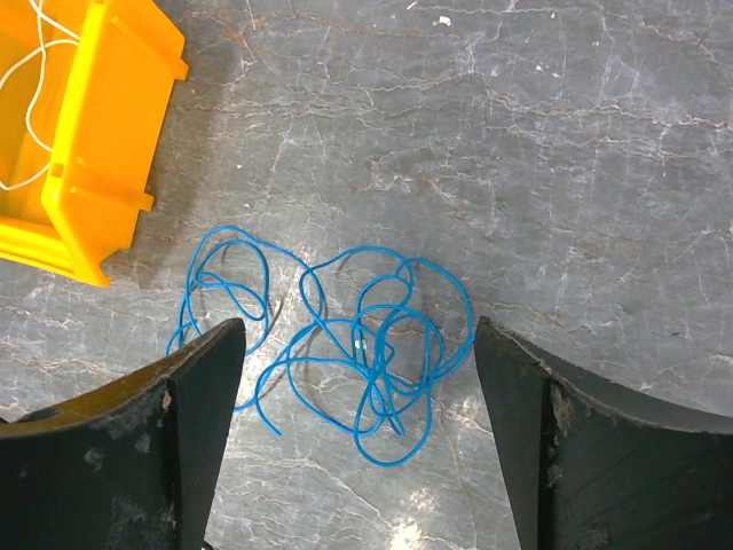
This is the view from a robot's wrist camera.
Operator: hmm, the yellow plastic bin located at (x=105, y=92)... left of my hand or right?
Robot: left
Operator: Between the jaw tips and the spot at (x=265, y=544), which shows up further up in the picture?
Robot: the jaw tips
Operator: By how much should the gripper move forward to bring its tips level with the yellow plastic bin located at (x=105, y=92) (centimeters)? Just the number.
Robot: 14.5
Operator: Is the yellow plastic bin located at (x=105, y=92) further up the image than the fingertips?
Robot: yes
